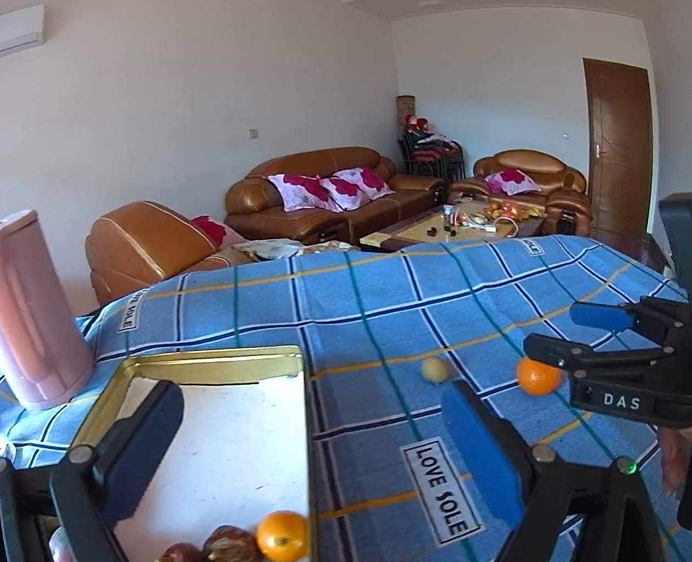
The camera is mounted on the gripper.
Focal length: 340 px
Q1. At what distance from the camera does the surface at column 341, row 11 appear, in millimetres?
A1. The surface at column 341, row 11 appears at a camera distance of 3089 millimetres.

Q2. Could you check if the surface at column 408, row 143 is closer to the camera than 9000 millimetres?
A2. Yes.

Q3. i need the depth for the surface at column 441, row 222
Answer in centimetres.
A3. Along the camera's viewing axis, the surface at column 441, row 222 is 200.7 centimetres out.

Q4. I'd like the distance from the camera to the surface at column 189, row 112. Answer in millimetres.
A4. The z-distance from the camera to the surface at column 189, row 112 is 2206 millimetres.

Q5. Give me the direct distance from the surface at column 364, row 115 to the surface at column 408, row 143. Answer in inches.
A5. As the crow flies, the surface at column 364, row 115 to the surface at column 408, row 143 is 25.5 inches.

